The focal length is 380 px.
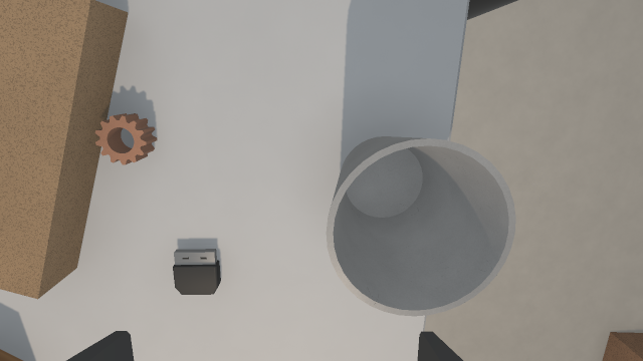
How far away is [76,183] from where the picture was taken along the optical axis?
227 mm

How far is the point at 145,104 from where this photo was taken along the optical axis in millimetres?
237

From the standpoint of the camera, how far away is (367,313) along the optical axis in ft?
0.916

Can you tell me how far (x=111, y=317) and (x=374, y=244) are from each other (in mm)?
199

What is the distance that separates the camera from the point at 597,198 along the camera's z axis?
3.879 ft

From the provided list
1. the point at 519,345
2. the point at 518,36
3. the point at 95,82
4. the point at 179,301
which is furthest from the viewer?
the point at 519,345

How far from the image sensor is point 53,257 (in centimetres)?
22.8

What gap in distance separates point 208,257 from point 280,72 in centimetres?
13.0

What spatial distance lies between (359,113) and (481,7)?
0.948 ft

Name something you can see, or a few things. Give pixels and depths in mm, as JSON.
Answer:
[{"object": "gear", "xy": [117, 143], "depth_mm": 236}, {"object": "cup", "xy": [418, 224], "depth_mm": 235}, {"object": "plug", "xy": [196, 271], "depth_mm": 256}, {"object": "box", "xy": [51, 131], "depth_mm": 200}]

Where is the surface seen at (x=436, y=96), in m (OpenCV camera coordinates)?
(0.073, -0.053, 0.241)

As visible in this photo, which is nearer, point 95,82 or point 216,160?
point 95,82

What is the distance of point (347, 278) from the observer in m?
0.169

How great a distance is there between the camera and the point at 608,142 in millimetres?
1139

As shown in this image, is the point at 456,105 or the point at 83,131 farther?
the point at 456,105

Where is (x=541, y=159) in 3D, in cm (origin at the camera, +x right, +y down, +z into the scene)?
(66.0, -6.2, 114.7)

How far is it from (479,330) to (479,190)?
130.7 cm

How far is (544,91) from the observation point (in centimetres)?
109.6
